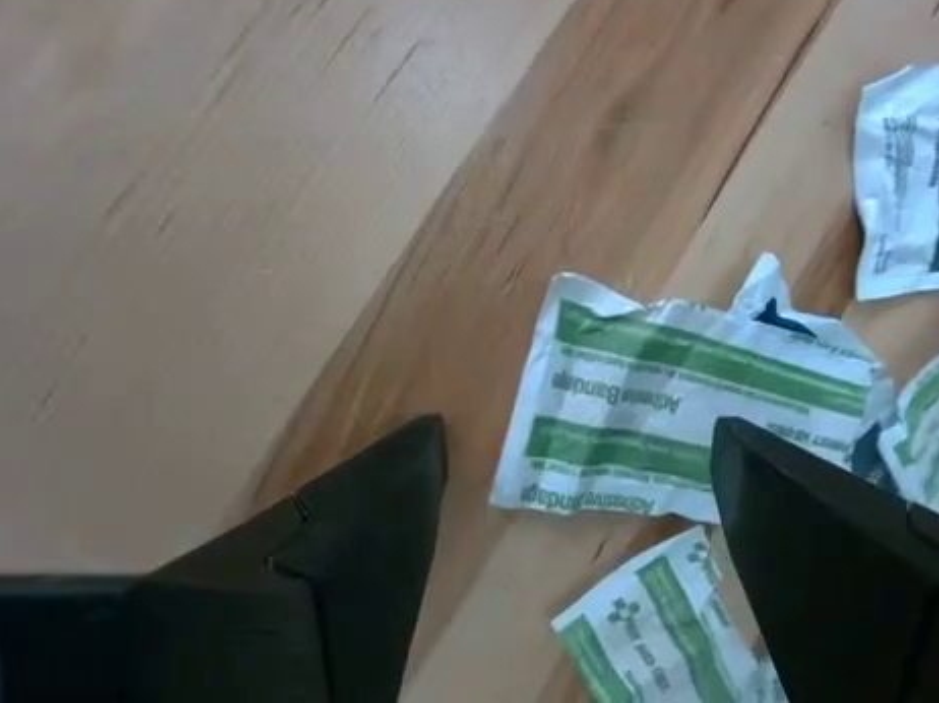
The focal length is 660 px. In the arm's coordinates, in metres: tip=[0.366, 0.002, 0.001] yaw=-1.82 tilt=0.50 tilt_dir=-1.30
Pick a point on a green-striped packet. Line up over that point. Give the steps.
Green-striped packet: at (641, 368)
Where the gripper would land: (581, 457)
Error right in the image ≈ 0.007 m
Error up in the image ≈ 0.015 m
Image right, in the arm's axes = (cos(yaw), sin(yaw)) = (cos(-1.82), sin(-1.82)) = (-0.247, -0.969)
Image up, in the arm's axes = (-sin(yaw), cos(yaw)) = (0.969, -0.247)
Move = error right × image right + error up × image up = 0.007 × (-0.247, -0.969) + 0.015 × (0.969, -0.247) = (0.013, -0.010) m
New position = tip + move = (0.366, 0.002) + (0.013, -0.010) = (0.379, -0.008) m
Length of the move = √(0.013² + (-0.010)²) = 0.016 m
Lined up before the move (within 0.02 m)? 0.016 < 0.02, so yes
